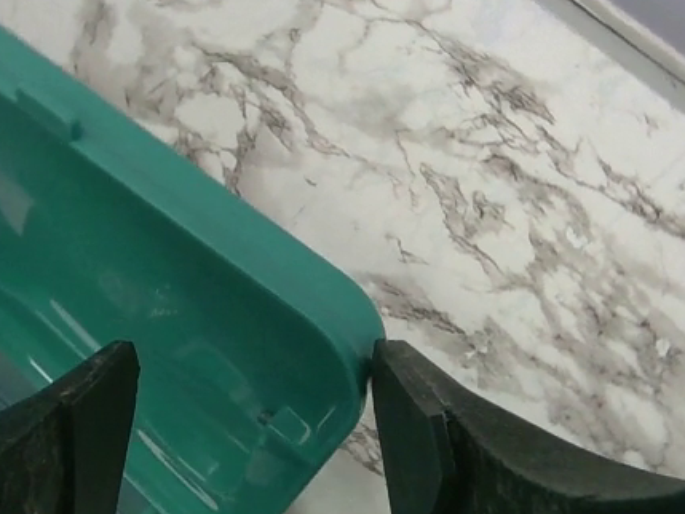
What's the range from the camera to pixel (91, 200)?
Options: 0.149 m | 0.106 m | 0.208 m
0.208 m
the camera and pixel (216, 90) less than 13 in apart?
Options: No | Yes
No
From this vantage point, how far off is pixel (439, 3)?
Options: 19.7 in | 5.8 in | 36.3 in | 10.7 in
19.7 in
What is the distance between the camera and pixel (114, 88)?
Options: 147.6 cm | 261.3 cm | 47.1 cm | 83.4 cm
47.1 cm
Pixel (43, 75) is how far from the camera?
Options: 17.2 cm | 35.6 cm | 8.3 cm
17.2 cm
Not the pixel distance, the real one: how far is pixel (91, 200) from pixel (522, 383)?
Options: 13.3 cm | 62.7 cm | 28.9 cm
28.9 cm
